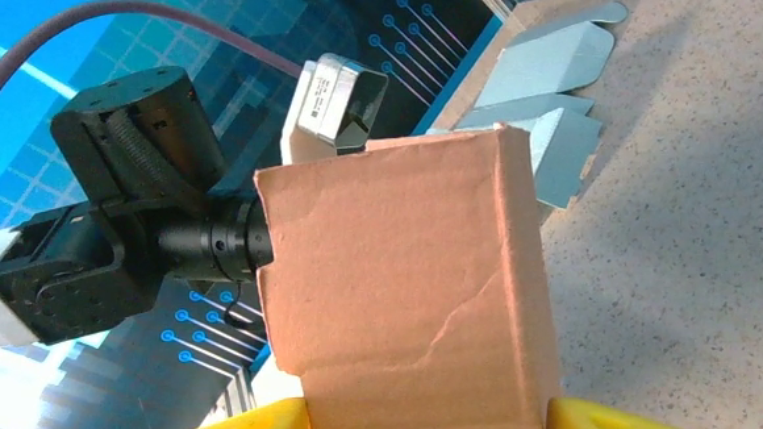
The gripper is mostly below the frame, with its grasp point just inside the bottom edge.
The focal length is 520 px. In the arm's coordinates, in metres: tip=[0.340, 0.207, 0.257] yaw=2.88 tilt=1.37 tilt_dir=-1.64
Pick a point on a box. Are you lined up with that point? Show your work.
Box: at (409, 309)
Spot straight below the gripper: (430, 425)
Offset right in the image ≈ 0.012 m (measured in the arm's xy plane; from this camera angle, the point appears left of the landing spot)
Offset up in the image ≈ 0.010 m
Image right, in the arm's axes = (cos(yaw), sin(yaw)) = (cos(2.88), sin(2.88)) = (-0.966, 0.259)
Image up, in the arm's axes = (-sin(yaw), cos(yaw)) = (-0.259, -0.966)
Move = offset right × image right + offset up × image up = 0.012 × (-0.966, 0.259) + 0.010 × (-0.259, -0.966) = (-0.014, -0.007) m
Goal = tip + move = (0.340, 0.207) + (-0.014, -0.007) = (0.326, 0.200) m
Length of the move = √((-0.014)² + (-0.007)²) = 0.016 m
Lined up (within 0.02 m)? 0.016 < 0.02, so yes
